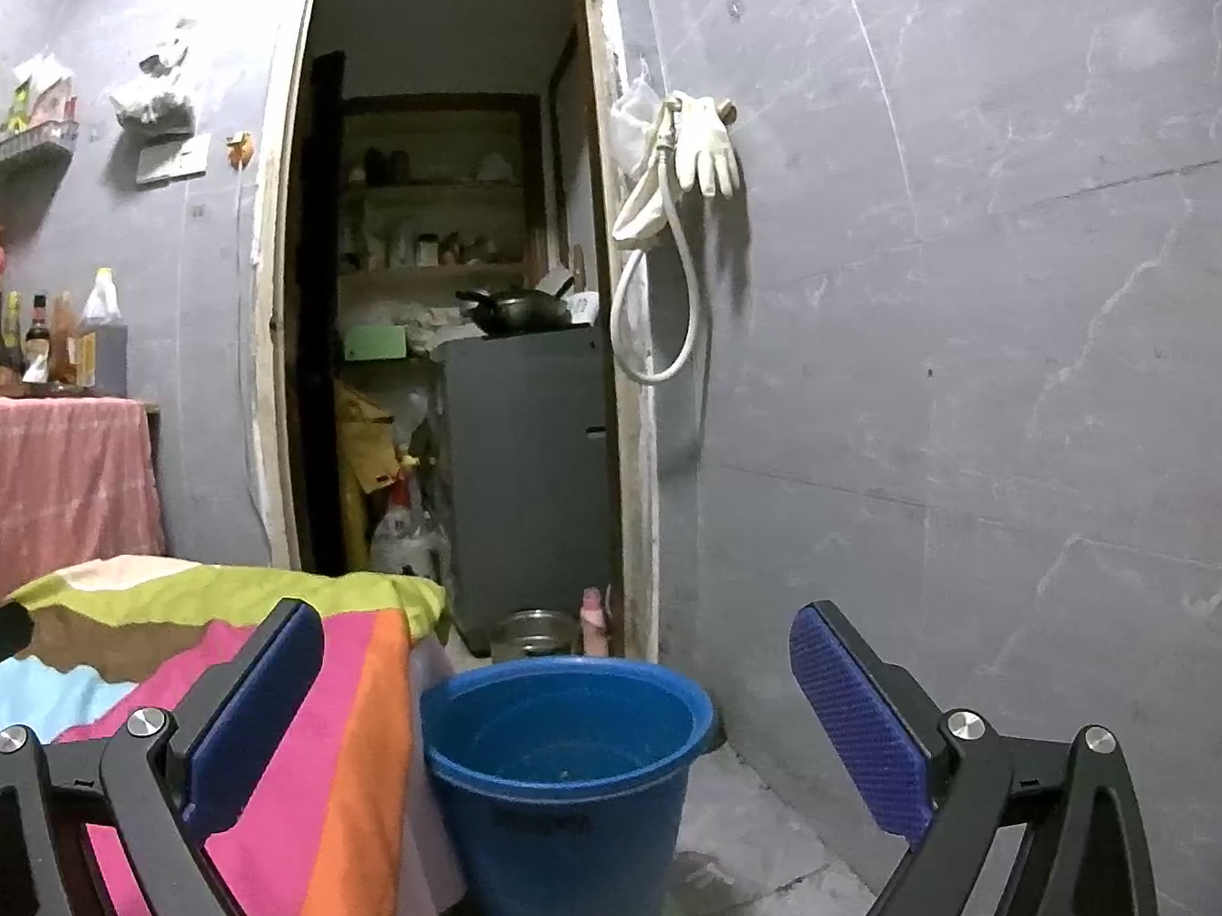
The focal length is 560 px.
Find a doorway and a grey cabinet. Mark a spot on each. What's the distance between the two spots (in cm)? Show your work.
Doorway: at (455, 271), depth ≈ 224.2 cm
Grey cabinet: at (528, 472), depth ≈ 142.7 cm
Difference across the image ≈ 85.1 cm
Depth difference = 224.2 - 142.7 = 81.5 cm
Distance = √(difference across the image² + depth difference²) = √(85.1² + 81.5²) = 117.8 cm
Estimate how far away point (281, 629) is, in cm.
9.6
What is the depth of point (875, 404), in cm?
59.9
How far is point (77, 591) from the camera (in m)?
0.450
